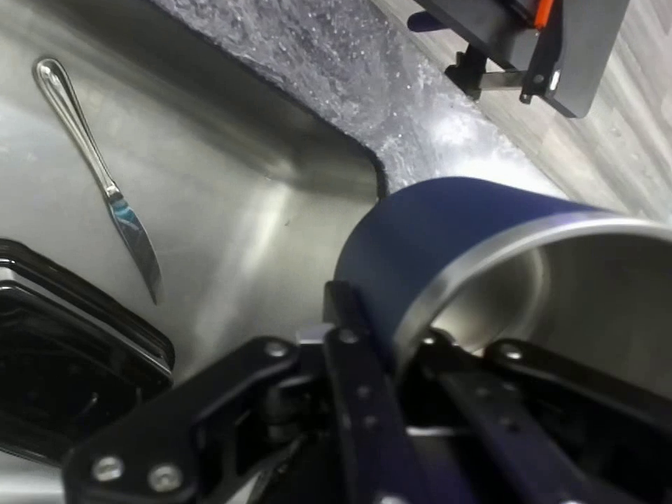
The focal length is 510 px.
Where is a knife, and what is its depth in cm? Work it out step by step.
Location: (100, 165)
Endpoints: (41, 58), (159, 293)
Span in pixels = √((159 − 41)² + (293 − 58)²) = 263 px
Actual span ≈ 21.7 cm
Depth = focal length × actual span / span in pixels = 510 × 21.7 / 263 = 42.1 cm
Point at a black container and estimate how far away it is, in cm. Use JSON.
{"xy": [37, 363], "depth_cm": 39.1}
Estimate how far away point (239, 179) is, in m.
0.490
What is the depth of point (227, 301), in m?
0.512
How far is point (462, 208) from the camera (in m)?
0.142
